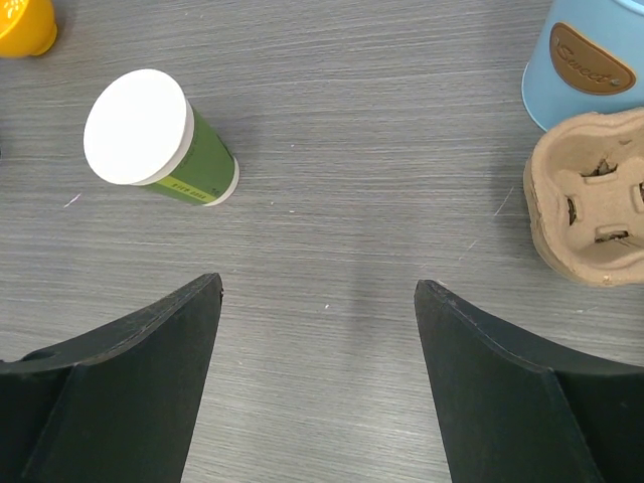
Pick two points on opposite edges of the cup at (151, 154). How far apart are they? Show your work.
Real span ≈ 8.0 cm
Edges: (113, 183), (200, 117)
Span in pixels = √((200 - 113)² + (183 - 117)²) = 109 px
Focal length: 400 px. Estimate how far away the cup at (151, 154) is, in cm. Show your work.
Distance from the camera = focal length · real span / span in pixels = 400 · 8.0 / 109 = 29.4 cm
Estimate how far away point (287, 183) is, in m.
0.363
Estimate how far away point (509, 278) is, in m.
0.300
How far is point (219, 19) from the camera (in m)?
0.422
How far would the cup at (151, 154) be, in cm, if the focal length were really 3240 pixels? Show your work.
Distance from the camera = focal length · real span / span in pixels = 3240 · 8.0 / 109 = 237.8 cm
